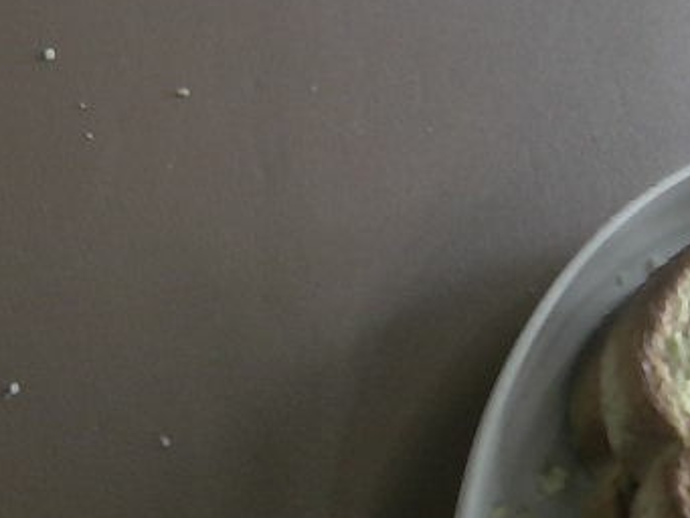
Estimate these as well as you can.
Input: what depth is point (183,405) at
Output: 17.4 cm
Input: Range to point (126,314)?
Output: 17.4 cm
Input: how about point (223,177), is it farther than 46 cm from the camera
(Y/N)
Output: N
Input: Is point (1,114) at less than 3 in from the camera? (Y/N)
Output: N
